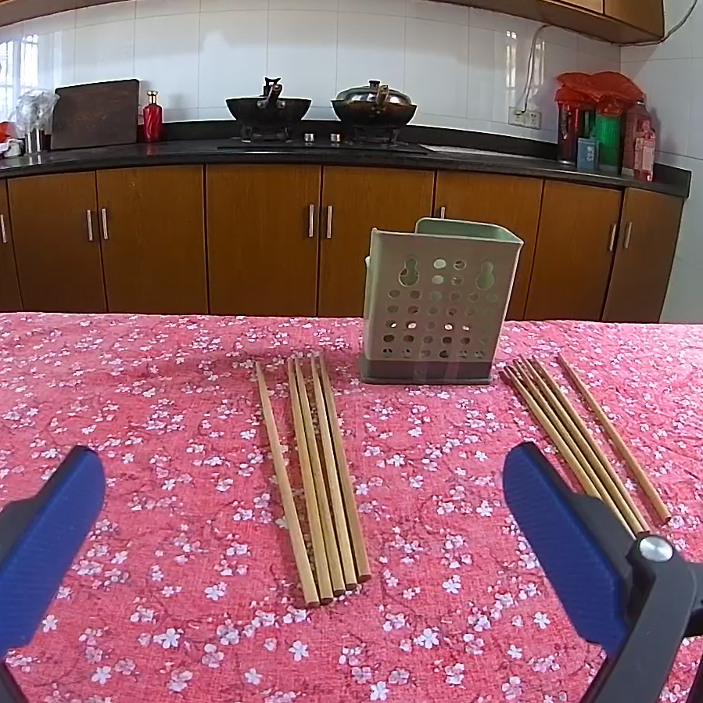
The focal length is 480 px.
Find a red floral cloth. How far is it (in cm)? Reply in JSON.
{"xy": [177, 669], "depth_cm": 17.5}
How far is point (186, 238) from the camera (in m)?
1.548
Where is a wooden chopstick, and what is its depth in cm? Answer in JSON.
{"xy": [338, 440], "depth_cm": 34.7}
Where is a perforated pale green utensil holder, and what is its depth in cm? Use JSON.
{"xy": [442, 281], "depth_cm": 39.6}
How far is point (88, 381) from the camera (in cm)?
40.7
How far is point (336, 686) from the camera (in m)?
0.173
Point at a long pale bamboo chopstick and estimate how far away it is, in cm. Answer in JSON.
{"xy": [603, 419], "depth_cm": 36.6}
